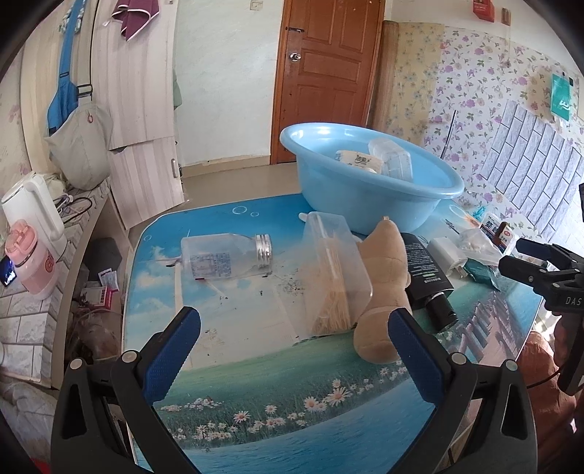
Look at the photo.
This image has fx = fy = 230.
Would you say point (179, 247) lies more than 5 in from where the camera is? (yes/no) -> yes
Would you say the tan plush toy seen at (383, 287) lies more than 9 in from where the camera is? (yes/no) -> no
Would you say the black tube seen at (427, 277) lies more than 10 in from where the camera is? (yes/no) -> no
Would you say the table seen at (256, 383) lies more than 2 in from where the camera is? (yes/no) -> yes
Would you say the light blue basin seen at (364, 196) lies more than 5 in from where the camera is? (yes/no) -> yes
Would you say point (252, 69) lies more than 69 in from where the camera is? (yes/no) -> no
